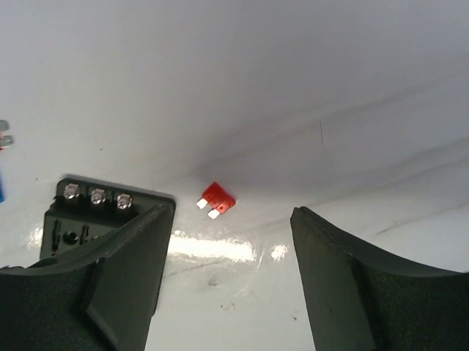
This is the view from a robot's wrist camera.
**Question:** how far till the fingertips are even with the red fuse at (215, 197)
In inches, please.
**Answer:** 0.9 in

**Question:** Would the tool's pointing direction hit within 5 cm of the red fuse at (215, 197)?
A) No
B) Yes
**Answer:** B

